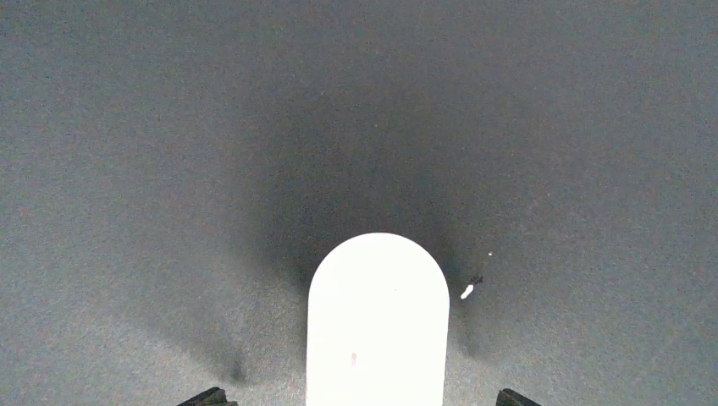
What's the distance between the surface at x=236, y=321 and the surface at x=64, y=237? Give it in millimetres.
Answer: ~59 millimetres
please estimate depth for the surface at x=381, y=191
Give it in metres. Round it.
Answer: ~0.12 metres
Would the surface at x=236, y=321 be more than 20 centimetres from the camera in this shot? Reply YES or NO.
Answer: NO
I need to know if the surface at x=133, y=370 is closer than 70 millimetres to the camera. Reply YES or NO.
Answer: NO
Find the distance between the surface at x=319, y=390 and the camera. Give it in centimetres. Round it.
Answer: ~10 centimetres
